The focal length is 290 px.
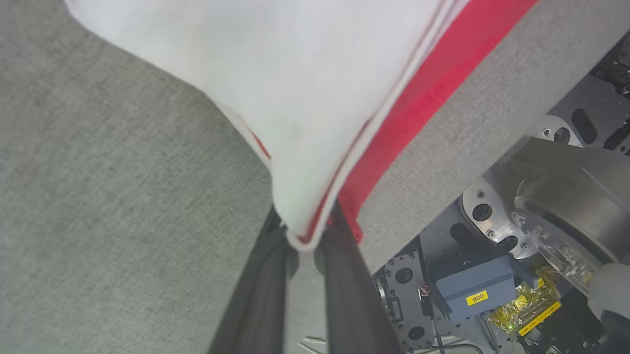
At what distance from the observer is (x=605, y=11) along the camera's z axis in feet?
0.388

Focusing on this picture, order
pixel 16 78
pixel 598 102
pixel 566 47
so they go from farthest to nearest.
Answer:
pixel 598 102
pixel 566 47
pixel 16 78

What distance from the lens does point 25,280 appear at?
0.423 ft

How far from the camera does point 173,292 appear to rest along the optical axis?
0.141 metres

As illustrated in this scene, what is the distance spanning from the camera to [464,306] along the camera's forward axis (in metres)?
0.371

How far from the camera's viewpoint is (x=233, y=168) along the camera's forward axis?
0.122 meters

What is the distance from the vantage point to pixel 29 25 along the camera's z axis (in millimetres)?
95

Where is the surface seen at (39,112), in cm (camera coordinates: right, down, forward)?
(-10.2, -2.4, 10.5)

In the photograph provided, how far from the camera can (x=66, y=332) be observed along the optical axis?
14.1cm

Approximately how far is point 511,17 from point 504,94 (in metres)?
0.032

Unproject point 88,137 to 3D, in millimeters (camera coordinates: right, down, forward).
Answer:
(-86, -15, 110)

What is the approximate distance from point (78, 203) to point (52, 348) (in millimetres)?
87

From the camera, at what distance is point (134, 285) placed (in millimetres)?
137

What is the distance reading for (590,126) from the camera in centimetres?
35.4

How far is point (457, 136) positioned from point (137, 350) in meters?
0.191

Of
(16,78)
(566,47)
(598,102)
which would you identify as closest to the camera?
(16,78)

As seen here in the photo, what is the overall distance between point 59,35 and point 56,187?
58 millimetres

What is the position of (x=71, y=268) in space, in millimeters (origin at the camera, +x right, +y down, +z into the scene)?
(-108, 41, 129)

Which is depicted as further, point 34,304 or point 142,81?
point 34,304

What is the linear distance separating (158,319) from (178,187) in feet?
0.240

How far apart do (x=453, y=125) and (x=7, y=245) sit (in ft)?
0.663

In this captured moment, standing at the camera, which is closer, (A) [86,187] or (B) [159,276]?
(A) [86,187]

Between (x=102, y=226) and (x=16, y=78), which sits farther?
(x=102, y=226)
